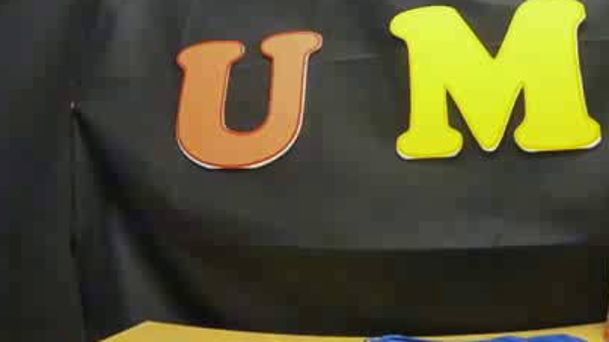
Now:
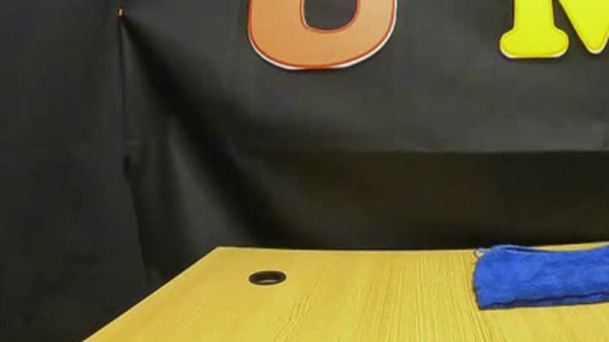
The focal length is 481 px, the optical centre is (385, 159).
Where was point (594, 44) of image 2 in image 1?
[488, 142]
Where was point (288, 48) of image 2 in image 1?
[209, 148]
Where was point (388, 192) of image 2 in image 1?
[291, 281]
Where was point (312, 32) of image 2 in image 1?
[230, 133]
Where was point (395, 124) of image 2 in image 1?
[297, 219]
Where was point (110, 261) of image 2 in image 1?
[56, 326]
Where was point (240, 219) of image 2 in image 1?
[172, 299]
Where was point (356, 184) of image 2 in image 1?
[264, 273]
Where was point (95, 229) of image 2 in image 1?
[43, 297]
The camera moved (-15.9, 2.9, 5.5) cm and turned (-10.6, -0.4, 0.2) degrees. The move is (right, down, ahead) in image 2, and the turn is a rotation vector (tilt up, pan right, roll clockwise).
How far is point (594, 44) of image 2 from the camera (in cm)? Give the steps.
In image 1: (488, 142)
Lens distortion: too large to triangulate
Depth ≈ 69.6 cm
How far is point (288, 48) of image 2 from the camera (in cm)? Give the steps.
In image 1: (209, 148)
Lens distortion: too large to triangulate
Depth ≈ 79.4 cm
